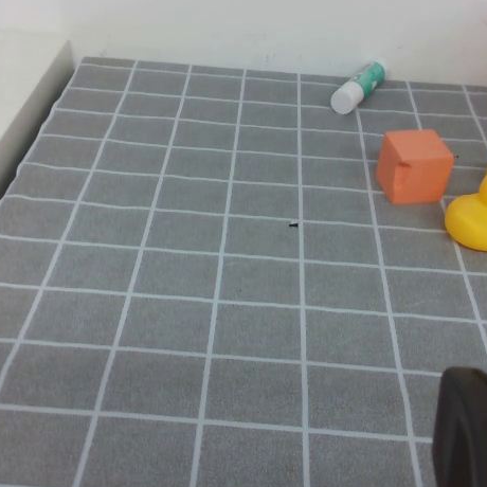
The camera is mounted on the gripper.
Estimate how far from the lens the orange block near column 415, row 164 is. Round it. Somewhere near 17 inches.
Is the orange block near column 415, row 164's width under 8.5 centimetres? Yes
